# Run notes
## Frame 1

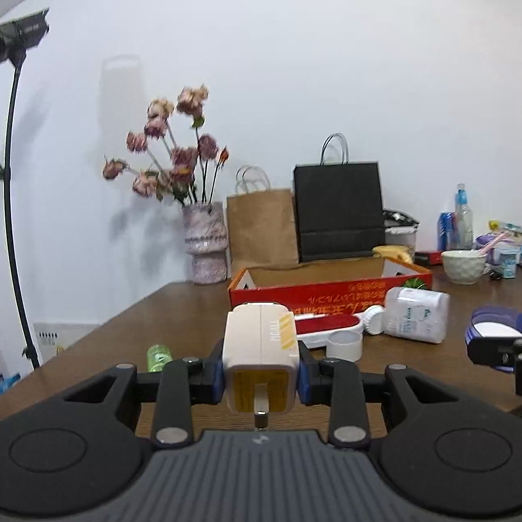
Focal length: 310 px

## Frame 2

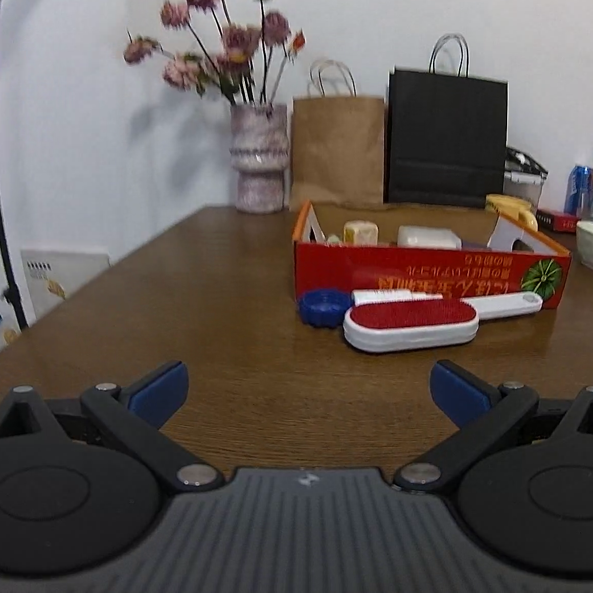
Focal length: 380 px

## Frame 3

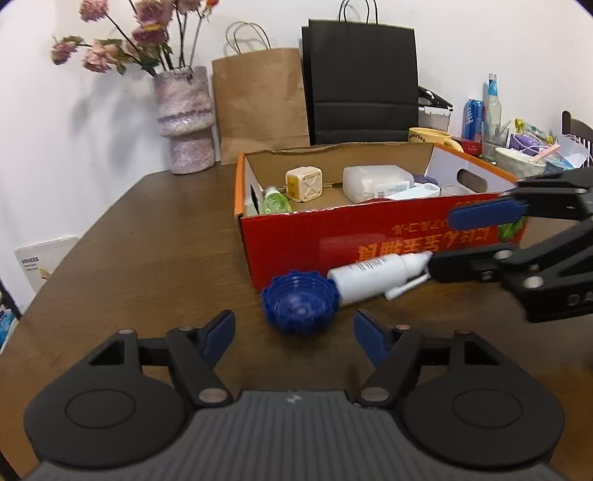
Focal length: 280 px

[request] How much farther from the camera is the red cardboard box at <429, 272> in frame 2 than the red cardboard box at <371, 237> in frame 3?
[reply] 7.1 inches
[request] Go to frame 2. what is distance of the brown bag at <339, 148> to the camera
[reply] 31.7 inches
